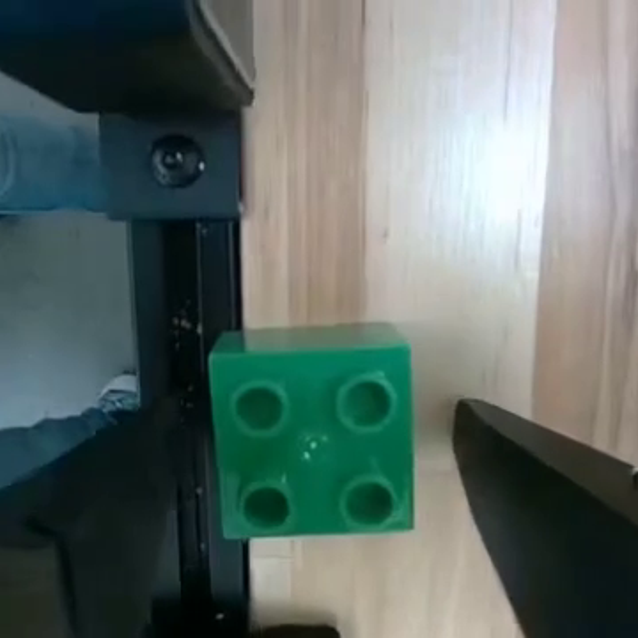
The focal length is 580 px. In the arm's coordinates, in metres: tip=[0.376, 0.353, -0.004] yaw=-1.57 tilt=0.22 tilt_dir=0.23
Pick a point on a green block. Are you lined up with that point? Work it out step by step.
Green block: pixel (311, 383)
Going straight down, the gripper lands at: (321, 420)
Error right in the image ≈ -0.003 m
Error up in the image ≈ 0.012 m
Image right, in the arm's axes = (cos(yaw), sin(yaw)) = (cos(-1.57), sin(-1.57)) = (0.001, -1.000)
Image up, in the arm's axes = (-sin(yaw), cos(yaw)) = (1.000, 0.001)
Move = error right × image right + error up × image up = -0.003 × (0.001, -1.000) + 0.012 × (1.000, 0.001) = (0.012, 0.003) m
Target = tip + move = (0.376, 0.353) + (0.012, 0.003) = (0.388, 0.356) m
Length of the move = √(0.012² + 0.003²) = 0.012 m
Lined up (within 0.02 m)? 0.012 < 0.02, so yes
